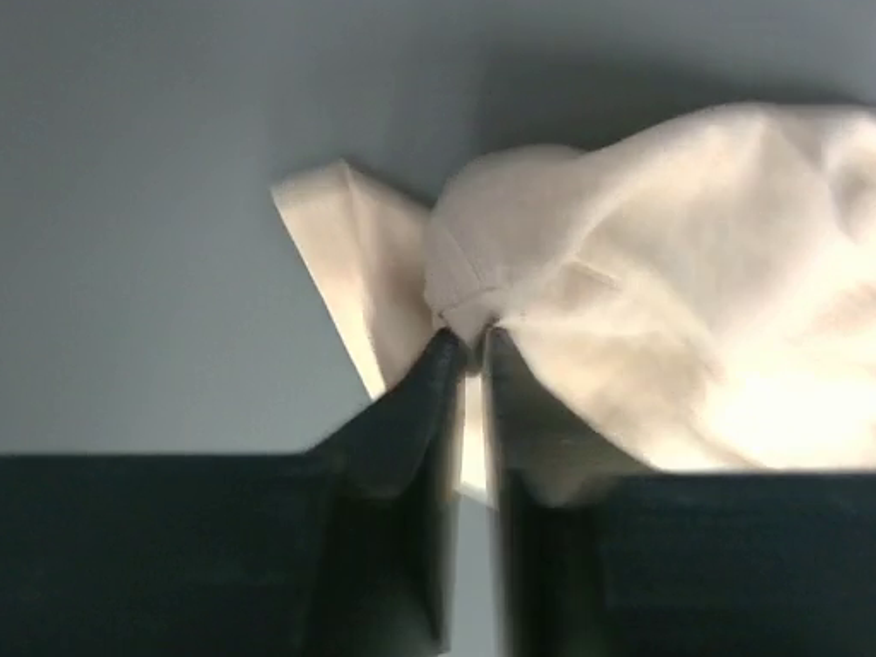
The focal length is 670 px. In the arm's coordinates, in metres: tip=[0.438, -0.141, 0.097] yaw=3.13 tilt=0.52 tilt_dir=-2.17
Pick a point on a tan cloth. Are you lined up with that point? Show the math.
Tan cloth: at (750, 284)
Going straight down, the gripper lands at: (404, 221)
Offset right in the image ≈ 0.127 m
Offset up in the image ≈ -0.038 m
Image right, in the arm's axes = (cos(yaw), sin(yaw)) = (cos(3.13), sin(3.13)) = (-1.000, 0.012)
Image up, in the arm's axes = (-sin(yaw), cos(yaw)) = (-0.012, -1.000)
Move = offset right * image right + offset up * image up = 0.127 * (-1.000, 0.012) + (-0.038) * (-0.012, -1.000) = (-0.127, 0.040) m
New position = tip + move = (0.438, -0.141) + (-0.127, 0.040) = (0.311, -0.101) m
Distance to move = sqrt((-0.127)^2 + 0.040^2) = 0.133 m
Lined up (within 0.02 m)? 0.133 >= 0.02, so no
